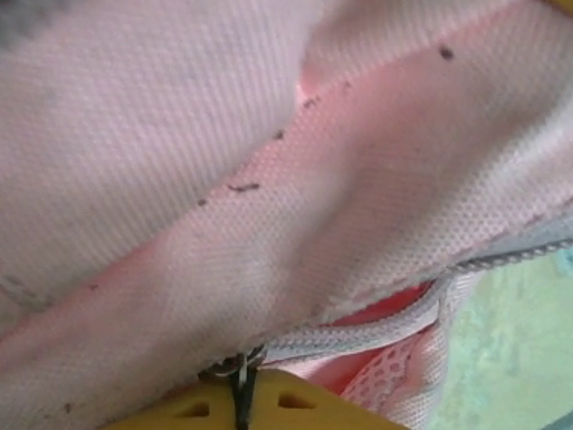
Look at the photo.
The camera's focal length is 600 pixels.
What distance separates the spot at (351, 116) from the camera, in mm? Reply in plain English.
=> The spot at (351, 116) has a depth from the camera of 73 millimeters.
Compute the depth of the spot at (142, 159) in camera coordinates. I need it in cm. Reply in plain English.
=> Seen from the camera, the spot at (142, 159) lies at a depth of 6.1 centimeters.
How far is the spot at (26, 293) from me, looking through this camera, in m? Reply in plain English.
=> Looking through the camera, the spot at (26, 293) is about 0.064 meters away.
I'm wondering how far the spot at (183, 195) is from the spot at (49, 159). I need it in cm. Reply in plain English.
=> The segment joining the spot at (49, 159) and the spot at (183, 195) has a length of 1.5 centimeters.
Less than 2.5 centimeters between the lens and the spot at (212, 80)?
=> No
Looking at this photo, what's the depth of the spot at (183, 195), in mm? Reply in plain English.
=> The z-distance from the camera to the spot at (183, 195) is 66 millimeters.
